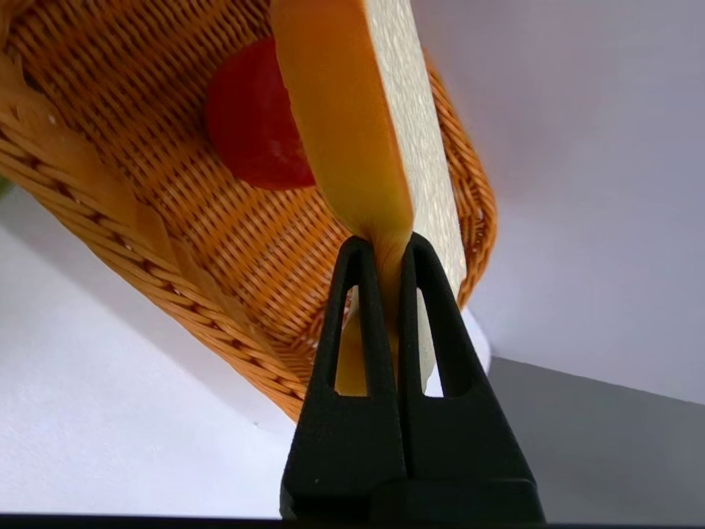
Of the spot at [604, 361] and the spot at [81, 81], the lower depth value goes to the spot at [81, 81].
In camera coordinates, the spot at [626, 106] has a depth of 0.243 m.
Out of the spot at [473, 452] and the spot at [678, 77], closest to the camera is the spot at [473, 452].
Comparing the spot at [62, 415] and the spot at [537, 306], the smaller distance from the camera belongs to the spot at [62, 415].
